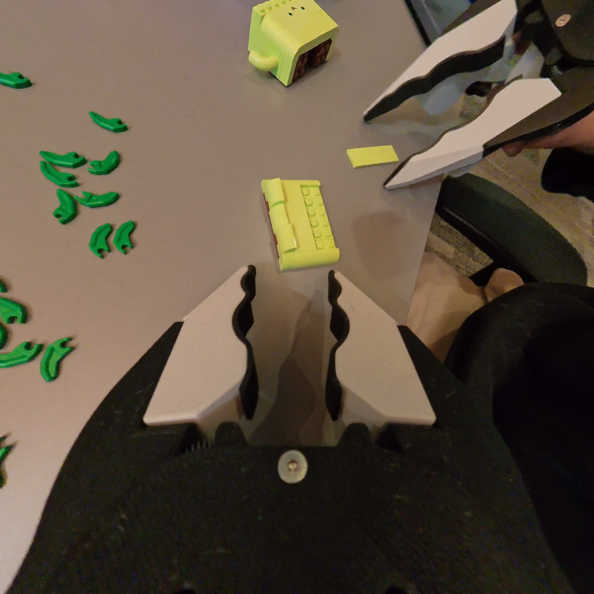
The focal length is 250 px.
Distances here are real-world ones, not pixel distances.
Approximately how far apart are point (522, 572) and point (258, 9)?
0.287 metres

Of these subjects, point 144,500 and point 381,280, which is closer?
point 144,500

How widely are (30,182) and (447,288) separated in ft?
1.045

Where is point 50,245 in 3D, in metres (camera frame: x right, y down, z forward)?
(-0.123, -0.026, 0.124)

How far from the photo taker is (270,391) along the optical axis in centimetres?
13.9

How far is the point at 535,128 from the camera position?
0.483ft

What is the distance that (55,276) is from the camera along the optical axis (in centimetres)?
12.2

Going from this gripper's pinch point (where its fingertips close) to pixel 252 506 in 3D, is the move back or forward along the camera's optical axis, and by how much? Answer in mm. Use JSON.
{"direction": "back", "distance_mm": 108}

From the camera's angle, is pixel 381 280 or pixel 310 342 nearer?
pixel 310 342

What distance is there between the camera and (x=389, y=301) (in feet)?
0.588

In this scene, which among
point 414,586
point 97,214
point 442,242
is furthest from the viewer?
point 442,242

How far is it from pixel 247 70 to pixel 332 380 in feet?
0.784

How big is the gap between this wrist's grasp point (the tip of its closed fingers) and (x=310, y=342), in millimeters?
43

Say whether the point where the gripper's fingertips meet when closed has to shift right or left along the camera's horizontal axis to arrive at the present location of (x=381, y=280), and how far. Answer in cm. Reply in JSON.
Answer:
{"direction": "right", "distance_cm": 6.2}

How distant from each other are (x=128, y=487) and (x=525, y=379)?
20.6cm

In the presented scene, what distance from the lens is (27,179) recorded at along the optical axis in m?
0.129

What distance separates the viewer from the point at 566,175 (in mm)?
214

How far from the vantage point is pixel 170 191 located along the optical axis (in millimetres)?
151

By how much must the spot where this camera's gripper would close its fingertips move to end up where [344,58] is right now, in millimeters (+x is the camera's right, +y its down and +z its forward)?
(45, -210, 82)

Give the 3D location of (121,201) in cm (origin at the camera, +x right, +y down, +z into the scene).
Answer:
(-9.9, -5.4, 14.1)

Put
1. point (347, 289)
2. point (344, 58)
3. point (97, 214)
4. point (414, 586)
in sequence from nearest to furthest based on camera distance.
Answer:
point (414, 586), point (347, 289), point (97, 214), point (344, 58)

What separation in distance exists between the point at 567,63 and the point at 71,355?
0.310 metres

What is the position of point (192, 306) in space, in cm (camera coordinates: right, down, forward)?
(-5.8, 0.5, 13.8)

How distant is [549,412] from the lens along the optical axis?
0.137m

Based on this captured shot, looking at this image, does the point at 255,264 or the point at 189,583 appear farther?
the point at 255,264

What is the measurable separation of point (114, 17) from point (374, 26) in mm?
247

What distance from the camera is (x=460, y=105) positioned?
0.885 feet
